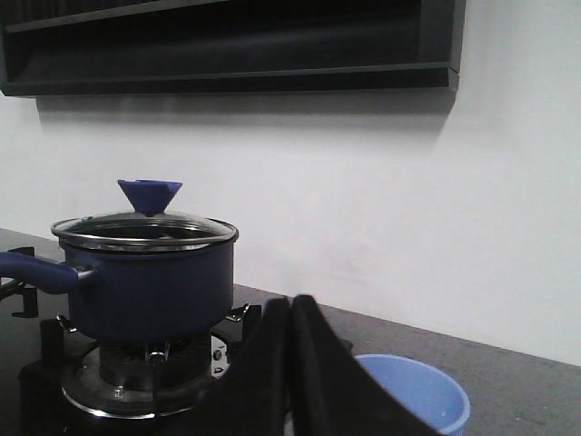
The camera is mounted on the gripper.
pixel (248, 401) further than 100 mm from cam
Nope.

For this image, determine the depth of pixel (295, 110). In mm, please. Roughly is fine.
645 mm.

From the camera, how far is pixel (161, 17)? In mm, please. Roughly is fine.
679 mm.

